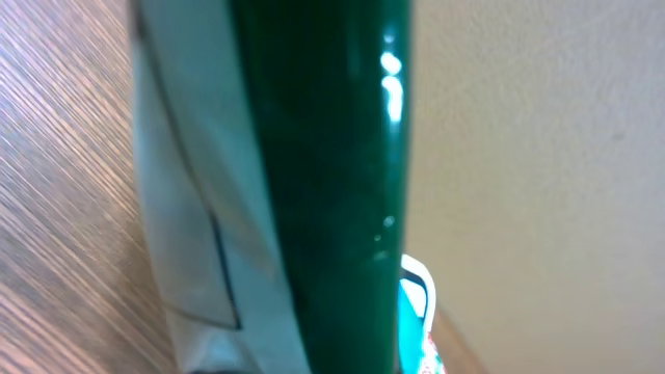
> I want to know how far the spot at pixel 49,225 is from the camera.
~155 mm
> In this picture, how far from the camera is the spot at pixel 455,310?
~370 mm
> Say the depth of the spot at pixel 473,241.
~314 mm
